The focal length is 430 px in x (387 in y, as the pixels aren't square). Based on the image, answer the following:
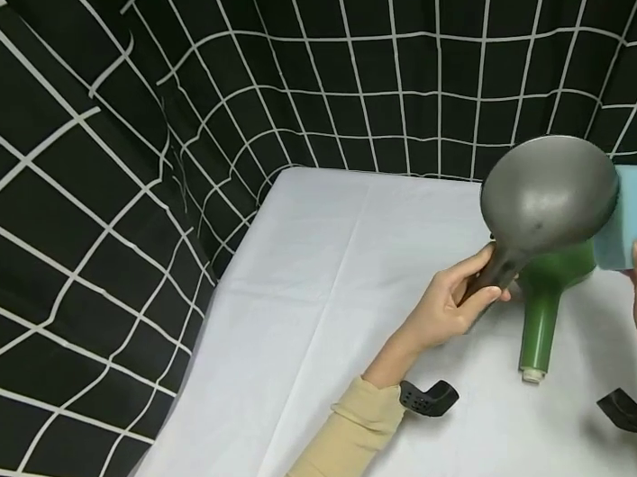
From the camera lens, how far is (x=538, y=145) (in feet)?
1.10

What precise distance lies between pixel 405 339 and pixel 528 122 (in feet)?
1.19

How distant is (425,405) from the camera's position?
393 mm

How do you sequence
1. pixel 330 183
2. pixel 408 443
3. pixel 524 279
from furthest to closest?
pixel 330 183 > pixel 524 279 > pixel 408 443

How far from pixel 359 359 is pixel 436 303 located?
166 mm

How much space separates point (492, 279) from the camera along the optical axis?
0.39 m

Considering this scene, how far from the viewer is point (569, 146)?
330mm

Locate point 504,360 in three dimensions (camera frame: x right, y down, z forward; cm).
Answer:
(21.8, 16.0, 47.1)

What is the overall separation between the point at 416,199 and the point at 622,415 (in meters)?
0.42

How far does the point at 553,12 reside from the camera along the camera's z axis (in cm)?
42.4

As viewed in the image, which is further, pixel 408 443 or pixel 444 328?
pixel 408 443

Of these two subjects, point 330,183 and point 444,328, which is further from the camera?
point 330,183

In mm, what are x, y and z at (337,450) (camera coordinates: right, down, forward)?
(17, 208, 375)

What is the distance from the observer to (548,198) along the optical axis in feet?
1.12

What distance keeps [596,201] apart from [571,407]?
0.26m

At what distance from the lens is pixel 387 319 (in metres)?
0.54

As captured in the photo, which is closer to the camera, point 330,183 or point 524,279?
point 524,279

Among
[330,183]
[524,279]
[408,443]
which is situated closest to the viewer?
[408,443]

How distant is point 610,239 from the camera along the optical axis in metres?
0.34

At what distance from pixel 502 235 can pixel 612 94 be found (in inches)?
10.51

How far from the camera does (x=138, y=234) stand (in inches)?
17.11

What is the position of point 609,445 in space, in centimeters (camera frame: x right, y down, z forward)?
(29.7, 23.8, 39.0)

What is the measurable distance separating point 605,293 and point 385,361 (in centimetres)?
31.6
